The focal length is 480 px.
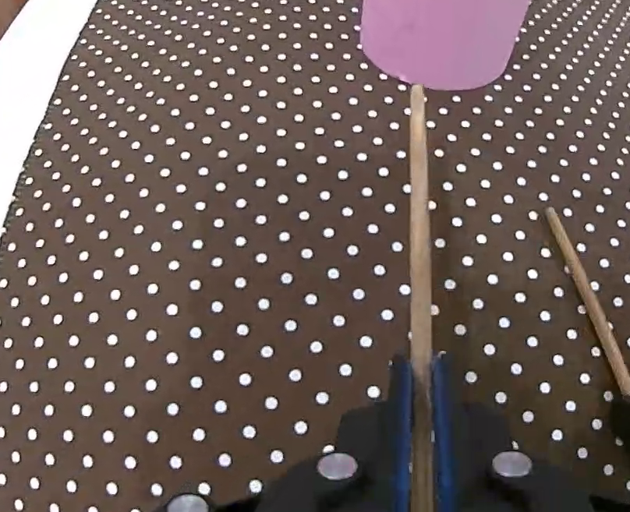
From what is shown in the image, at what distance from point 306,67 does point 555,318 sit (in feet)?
0.522

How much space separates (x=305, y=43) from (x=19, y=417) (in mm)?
211

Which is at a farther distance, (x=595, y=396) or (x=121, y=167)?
(x=121, y=167)

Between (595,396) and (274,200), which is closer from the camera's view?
(595,396)

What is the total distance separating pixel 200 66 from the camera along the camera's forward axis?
0.221m

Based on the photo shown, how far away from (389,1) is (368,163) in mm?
73

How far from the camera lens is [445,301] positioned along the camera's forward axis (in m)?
0.161

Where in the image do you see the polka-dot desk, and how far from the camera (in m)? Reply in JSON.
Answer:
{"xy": [178, 213], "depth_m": 0.181}

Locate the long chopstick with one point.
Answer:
[418,228]

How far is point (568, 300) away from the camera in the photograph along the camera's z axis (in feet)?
0.520

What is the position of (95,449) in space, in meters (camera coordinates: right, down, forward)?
(-0.077, 0.063, 0.141)

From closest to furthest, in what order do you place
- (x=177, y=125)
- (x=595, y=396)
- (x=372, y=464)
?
1. (x=372, y=464)
2. (x=595, y=396)
3. (x=177, y=125)

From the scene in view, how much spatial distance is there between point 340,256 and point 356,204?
23 millimetres

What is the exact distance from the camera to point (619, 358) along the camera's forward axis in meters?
0.142

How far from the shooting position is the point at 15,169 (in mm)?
196

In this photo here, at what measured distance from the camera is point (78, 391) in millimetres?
150

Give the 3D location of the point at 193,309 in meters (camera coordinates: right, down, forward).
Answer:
(-0.043, 0.018, 0.163)

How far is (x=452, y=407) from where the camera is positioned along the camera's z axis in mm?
93

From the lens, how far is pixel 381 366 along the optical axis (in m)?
0.151
